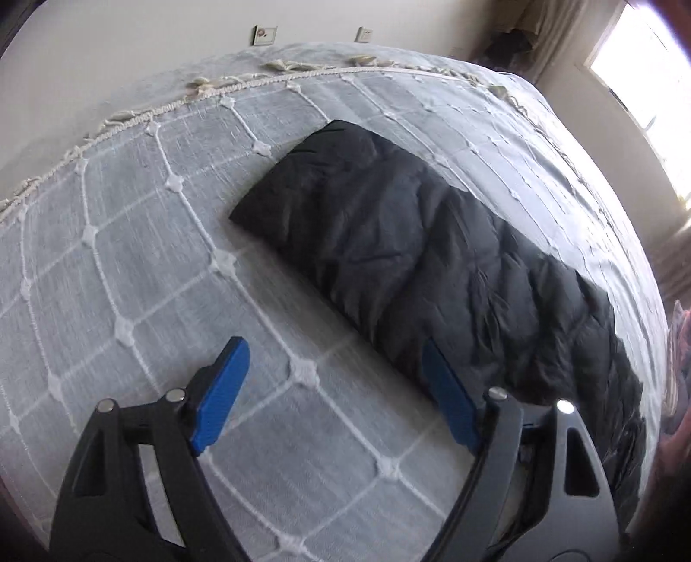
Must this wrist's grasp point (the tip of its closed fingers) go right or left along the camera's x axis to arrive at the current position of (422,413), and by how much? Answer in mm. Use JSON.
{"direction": "right", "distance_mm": 46}

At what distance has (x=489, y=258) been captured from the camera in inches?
6.38

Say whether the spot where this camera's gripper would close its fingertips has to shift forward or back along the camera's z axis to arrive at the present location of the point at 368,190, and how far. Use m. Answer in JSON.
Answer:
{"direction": "forward", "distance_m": 0.028}

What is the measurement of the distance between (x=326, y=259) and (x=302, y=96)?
0.171 metres

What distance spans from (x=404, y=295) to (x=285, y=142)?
134 mm

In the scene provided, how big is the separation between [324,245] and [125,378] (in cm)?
12.5

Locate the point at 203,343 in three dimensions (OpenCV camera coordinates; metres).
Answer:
(-0.062, 0.032, 0.111)

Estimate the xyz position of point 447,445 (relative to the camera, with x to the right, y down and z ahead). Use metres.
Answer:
(0.062, 0.095, 0.117)

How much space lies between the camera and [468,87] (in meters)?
0.355

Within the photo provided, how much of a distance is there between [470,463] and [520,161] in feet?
1.191

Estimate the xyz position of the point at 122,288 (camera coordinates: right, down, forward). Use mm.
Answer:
(-113, 7, 107)

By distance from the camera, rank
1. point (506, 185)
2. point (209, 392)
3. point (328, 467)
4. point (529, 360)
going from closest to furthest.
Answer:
point (209, 392) → point (328, 467) → point (529, 360) → point (506, 185)

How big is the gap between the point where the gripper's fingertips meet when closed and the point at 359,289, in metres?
0.031

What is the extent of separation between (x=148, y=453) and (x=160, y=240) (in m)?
0.112

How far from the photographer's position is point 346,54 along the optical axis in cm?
26.6

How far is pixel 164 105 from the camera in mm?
158

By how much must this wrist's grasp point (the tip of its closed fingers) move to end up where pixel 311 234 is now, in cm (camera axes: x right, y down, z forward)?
(-1.2, -5.6, 0.7)

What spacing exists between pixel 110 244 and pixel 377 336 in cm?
16.0

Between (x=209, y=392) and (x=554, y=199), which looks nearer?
(x=209, y=392)

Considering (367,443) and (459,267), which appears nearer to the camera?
(367,443)

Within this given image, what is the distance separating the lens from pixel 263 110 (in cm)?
18.2

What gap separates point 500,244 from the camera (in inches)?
6.81

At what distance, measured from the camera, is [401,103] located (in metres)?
0.241

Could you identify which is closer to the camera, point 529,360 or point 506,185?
point 529,360

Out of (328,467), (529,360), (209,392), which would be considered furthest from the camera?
(529,360)

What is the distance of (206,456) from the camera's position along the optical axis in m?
0.089

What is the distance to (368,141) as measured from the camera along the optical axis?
0.178 m
